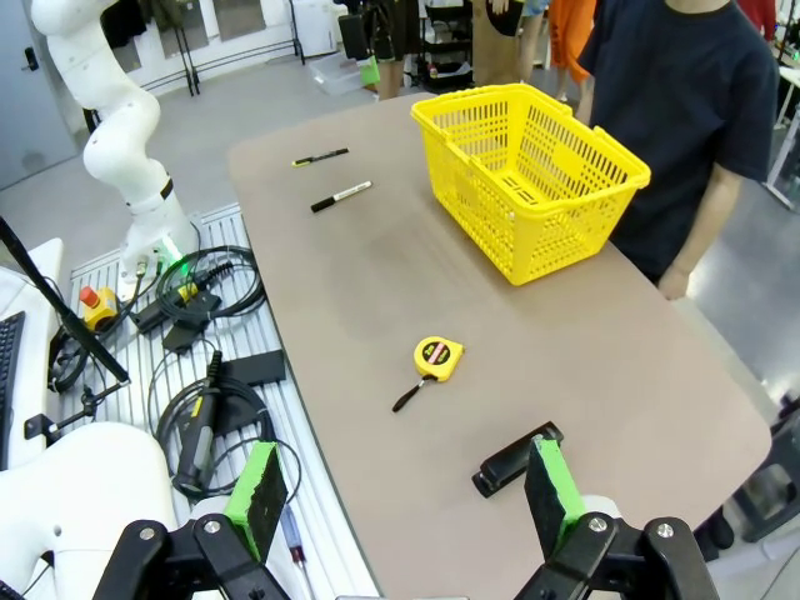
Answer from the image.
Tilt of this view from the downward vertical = 40°
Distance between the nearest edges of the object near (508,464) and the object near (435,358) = 12.8 cm
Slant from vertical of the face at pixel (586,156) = 9°
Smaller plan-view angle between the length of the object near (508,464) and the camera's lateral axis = 34°
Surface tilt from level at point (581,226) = 81°
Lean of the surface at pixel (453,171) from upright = 11°
